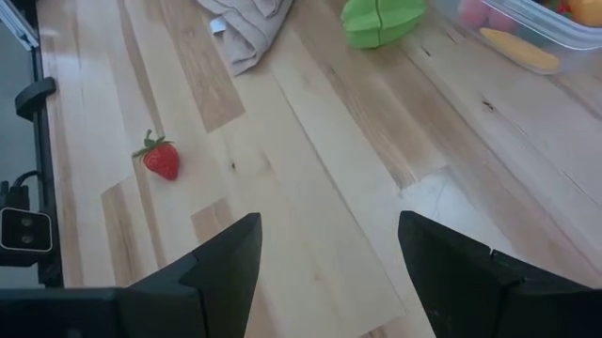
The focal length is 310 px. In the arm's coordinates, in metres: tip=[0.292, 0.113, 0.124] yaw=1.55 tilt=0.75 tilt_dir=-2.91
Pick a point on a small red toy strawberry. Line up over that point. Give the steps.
Small red toy strawberry: at (160, 155)
Spot straight below the gripper: (358, 257)
Error right in the image ≈ -0.178 m
Error up in the image ≈ 0.094 m
Image right, in the arm's axes = (cos(yaw), sin(yaw)) = (cos(1.55), sin(1.55)) = (0.021, 1.000)
Image up, in the arm's axes = (-sin(yaw), cos(yaw)) = (-1.000, 0.021)
Move = error right × image right + error up × image up = -0.178 × (0.021, 1.000) + 0.094 × (-1.000, 0.021) = (-0.098, -0.176) m
New position = tip + move = (0.292, 0.113) + (-0.098, -0.176) = (0.194, -0.063) m
Distance to move = √((-0.098)² + (-0.176)²) = 0.201 m
Lined up before the move (within 0.02 m)? 0.201 ≥ 0.02, so no
